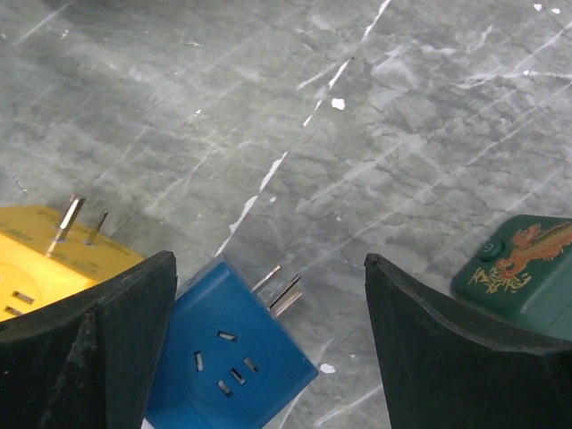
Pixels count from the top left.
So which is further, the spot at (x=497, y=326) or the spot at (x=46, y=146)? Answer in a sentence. Between the spot at (x=497, y=326) and the spot at (x=46, y=146), the one lying at greater depth is the spot at (x=46, y=146).
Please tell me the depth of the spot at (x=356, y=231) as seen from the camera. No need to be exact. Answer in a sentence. The distance between the lens and the spot at (x=356, y=231) is 21 cm.
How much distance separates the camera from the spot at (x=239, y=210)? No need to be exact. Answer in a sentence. From where the picture was taken, the spot at (x=239, y=210) is about 20 cm away.
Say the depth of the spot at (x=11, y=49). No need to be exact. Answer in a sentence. The camera sees the spot at (x=11, y=49) at a depth of 19 cm.
